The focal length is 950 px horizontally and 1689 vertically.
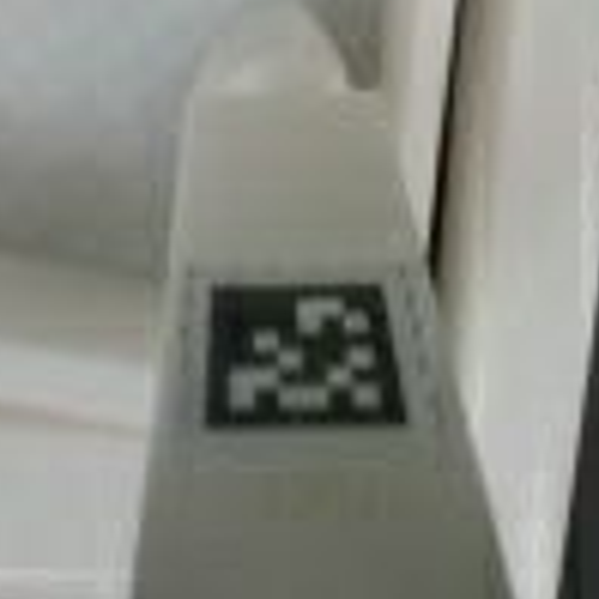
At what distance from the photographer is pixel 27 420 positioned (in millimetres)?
166

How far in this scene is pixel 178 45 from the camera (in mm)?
179

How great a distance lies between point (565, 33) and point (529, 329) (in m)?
0.03

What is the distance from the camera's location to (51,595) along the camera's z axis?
17.2 centimetres

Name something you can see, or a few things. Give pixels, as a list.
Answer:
- held leg (305,281)

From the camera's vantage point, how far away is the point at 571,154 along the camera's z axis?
165mm

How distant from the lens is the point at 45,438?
16.7 cm

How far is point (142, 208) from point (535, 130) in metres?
0.07

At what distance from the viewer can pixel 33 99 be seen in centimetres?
17.9

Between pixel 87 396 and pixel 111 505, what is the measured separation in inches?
0.49

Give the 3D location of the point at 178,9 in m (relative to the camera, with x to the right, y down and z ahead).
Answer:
(-0.023, -0.031, 0.178)

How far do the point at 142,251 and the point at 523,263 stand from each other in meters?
0.07

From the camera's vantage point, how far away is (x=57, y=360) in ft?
0.54

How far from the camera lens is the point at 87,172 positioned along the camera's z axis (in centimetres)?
18.3

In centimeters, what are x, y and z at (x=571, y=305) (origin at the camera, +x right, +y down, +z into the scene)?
(4.8, 0.0, 17.1)
